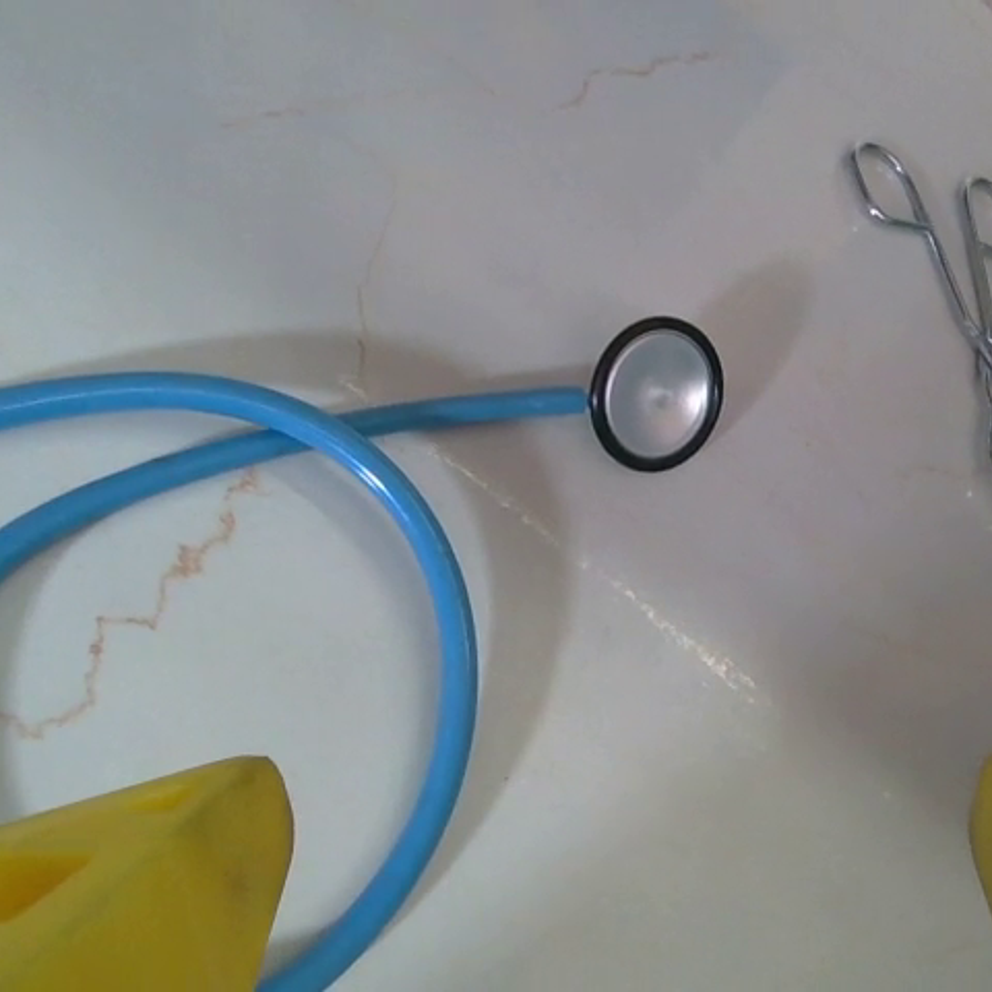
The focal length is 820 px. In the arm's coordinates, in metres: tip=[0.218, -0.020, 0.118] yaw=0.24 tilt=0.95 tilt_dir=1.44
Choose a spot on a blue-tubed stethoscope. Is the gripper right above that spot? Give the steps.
Blue-tubed stethoscope: pixel (649, 397)
Where the gripper would land: (425, 825)
Offset right in the picture ≈ 0.053 m
Offset up in the picture ≈ 0.116 m
Picture right, in the arm's axes = (cos(yaw), sin(yaw)) = (cos(0.24), sin(0.24)) = (0.971, 0.238)
Picture up, in the arm's axes = (-sin(yaw), cos(yaw)) = (-0.238, 0.971)
Move = offset right × picture right + offset up × picture up = 0.053 × (0.971, 0.238) + 0.116 × (-0.238, 0.971) = (0.024, 0.125) m
New position = tip + move = (0.218, -0.020) + (0.024, 0.125) = (0.242, 0.105) m
Distance to move = √(0.024² + 0.125²) = 0.127 m
Lined up (within 0.02 m)? 0.127 ≥ 0.02, so no
